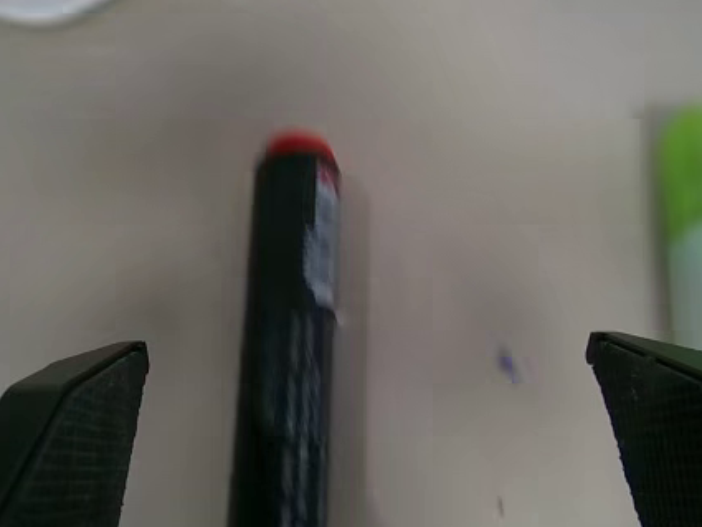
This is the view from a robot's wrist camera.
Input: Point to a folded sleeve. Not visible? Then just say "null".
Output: null
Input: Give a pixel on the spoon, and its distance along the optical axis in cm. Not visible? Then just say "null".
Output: null
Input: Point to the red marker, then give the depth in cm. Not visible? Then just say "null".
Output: (286, 405), 13 cm
